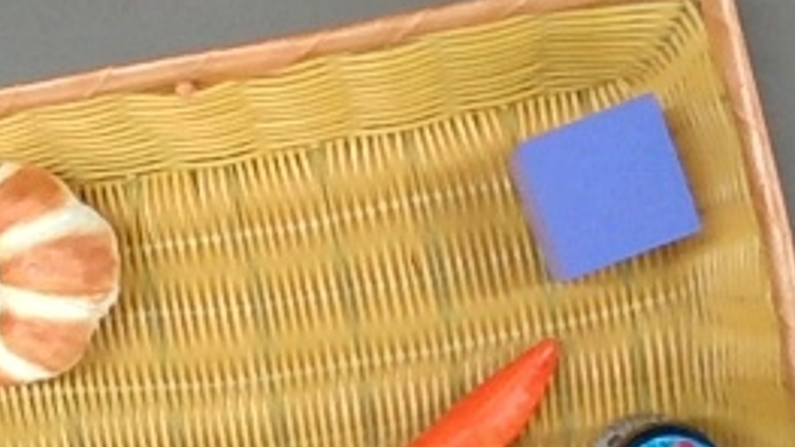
The basket at pixel (312,203) sits 55.1 centimetres from the camera.
To grasp the blue-purple block at pixel (600,179), the gripper must open about 6.5 centimetres.
